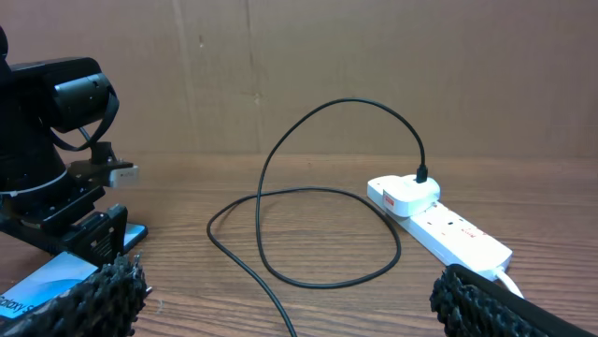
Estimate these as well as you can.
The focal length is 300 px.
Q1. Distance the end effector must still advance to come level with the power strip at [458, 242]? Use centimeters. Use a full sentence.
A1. Ignoring sideways offset, the power strip at [458, 242] is ahead of the fingertips along the gripper's pointing direction by 20 centimeters.

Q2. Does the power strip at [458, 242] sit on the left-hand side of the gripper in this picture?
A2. No

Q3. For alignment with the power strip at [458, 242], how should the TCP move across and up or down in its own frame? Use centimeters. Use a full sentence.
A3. Aligning the claw with the power strip at [458, 242] in the gripper frame takes 18 centimeters right and 14 centimeters down.

